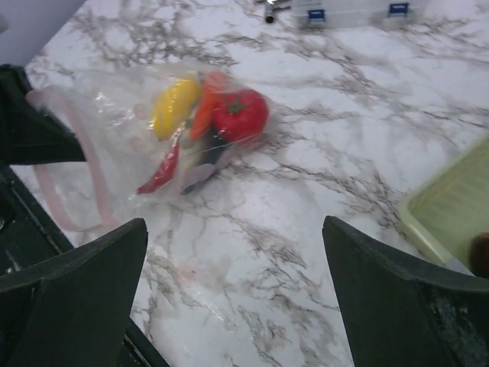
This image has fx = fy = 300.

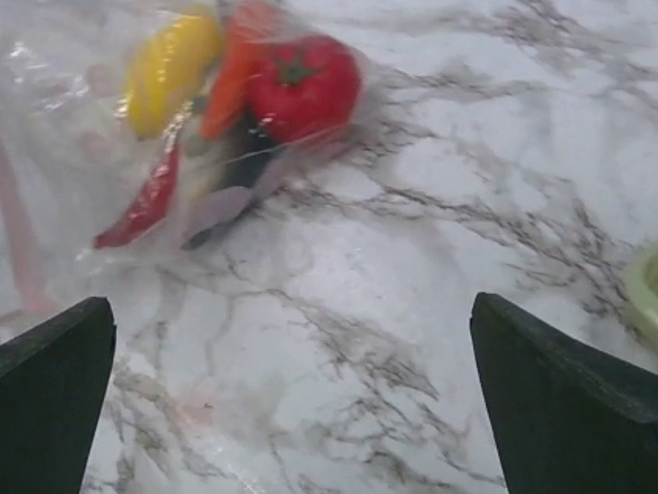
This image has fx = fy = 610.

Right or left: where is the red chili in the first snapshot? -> left
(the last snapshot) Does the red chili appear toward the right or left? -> left
